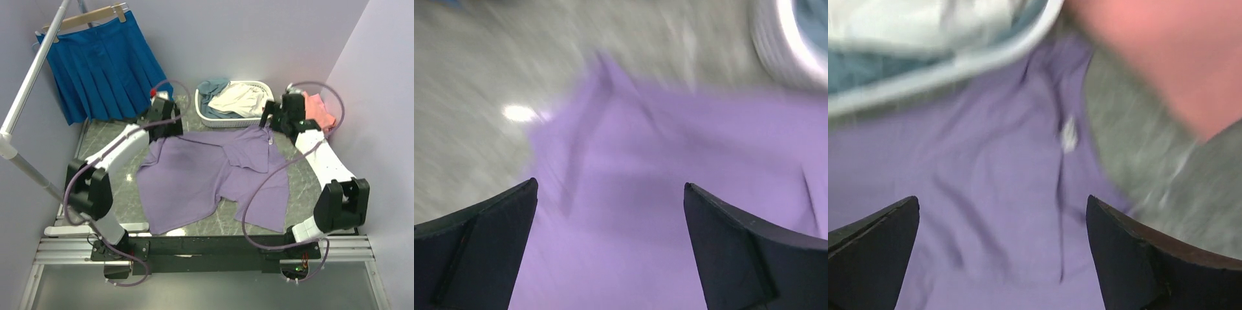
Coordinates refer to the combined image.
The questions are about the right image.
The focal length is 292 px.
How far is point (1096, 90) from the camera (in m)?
0.312
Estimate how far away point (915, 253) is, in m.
0.356
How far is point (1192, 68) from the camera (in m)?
0.253
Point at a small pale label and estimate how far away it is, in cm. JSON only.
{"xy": [1067, 136], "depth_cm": 31.8}
